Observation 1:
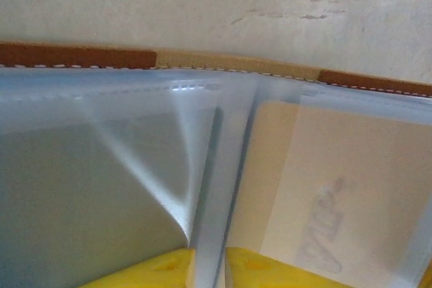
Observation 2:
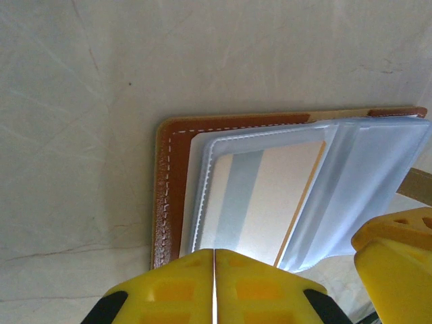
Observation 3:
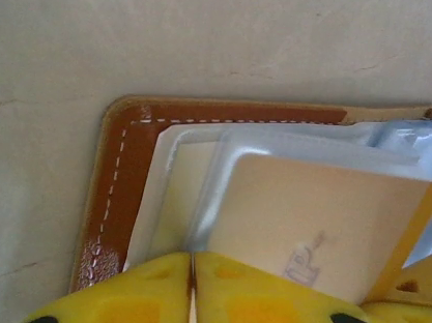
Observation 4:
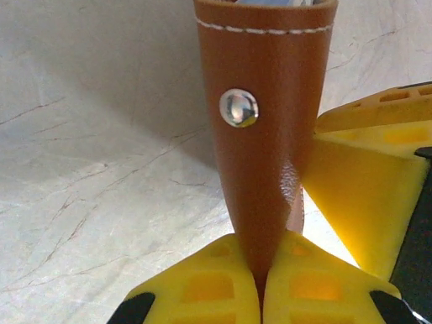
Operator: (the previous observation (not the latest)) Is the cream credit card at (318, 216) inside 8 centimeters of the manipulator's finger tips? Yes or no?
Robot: Yes.
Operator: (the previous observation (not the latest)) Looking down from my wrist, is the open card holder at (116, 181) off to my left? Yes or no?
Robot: Yes.
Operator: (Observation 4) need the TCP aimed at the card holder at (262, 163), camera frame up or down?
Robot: up
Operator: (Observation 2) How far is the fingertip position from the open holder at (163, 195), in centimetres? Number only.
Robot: 3.1
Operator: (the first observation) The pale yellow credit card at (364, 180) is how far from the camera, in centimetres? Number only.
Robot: 10.0
